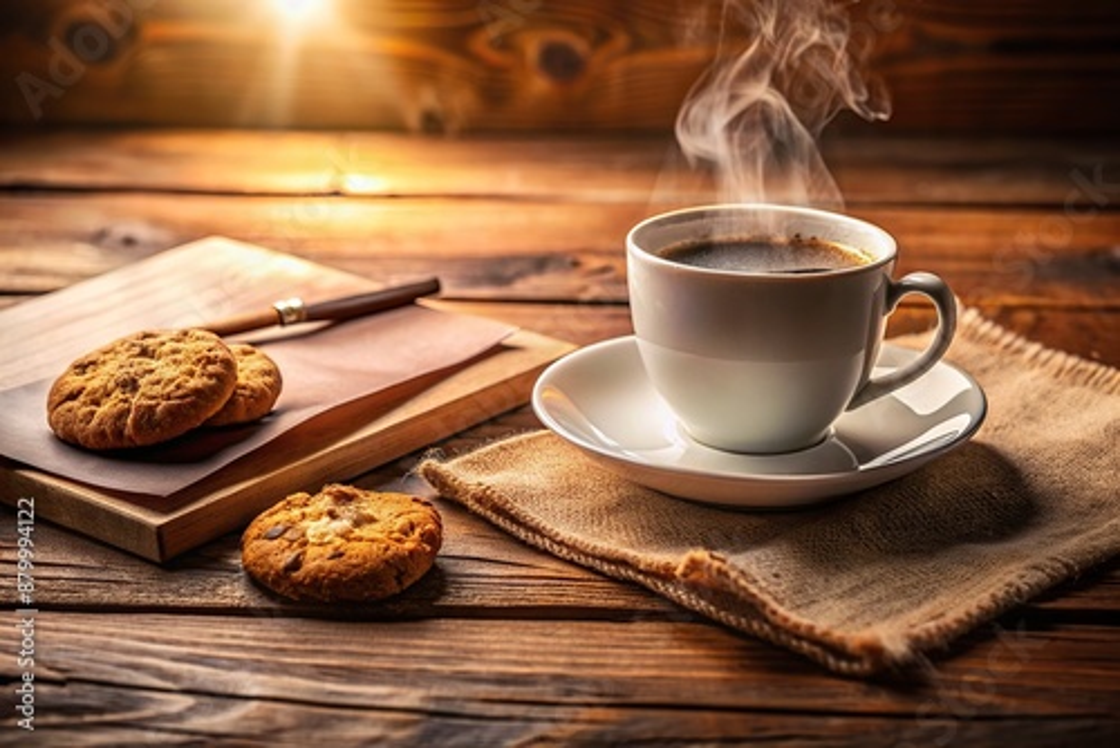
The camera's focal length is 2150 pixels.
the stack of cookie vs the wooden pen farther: the wooden pen
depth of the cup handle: 73cm
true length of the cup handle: 5cm
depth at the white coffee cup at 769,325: 69cm
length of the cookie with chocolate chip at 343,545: 6cm
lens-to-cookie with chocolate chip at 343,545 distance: 65cm
